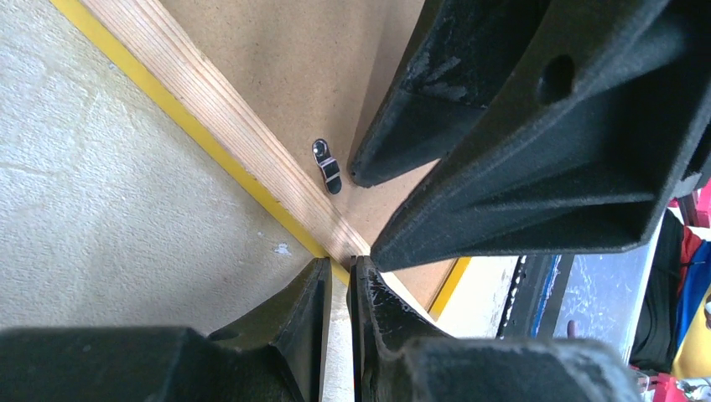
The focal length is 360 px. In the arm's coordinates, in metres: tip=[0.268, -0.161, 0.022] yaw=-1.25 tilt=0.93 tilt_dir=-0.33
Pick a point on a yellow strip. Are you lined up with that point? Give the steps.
Yellow strip: pixel (75, 16)
Spot straight below the gripper: (342, 265)
Gap right in the picture ≈ -0.080 m
Gap up in the picture ≈ 0.080 m
Picture right, in the arm's axes = (cos(yaw), sin(yaw)) = (cos(-1.25), sin(-1.25)) = (0.315, -0.949)
Picture up, in the arm's axes = (-sin(yaw), cos(yaw)) = (0.949, 0.315)
Move = gap right · picture right + gap up · picture up = -0.080 · (0.315, -0.949) + 0.080 · (0.949, 0.315) = (0.051, 0.101) m
Goal = tip + move = (0.268, -0.161) + (0.051, 0.101) = (0.319, -0.060) m
Length of the move = √(0.051² + 0.101²) = 0.113 m
Lined up (within 0.02 m)? 0.113 ≥ 0.02, so no
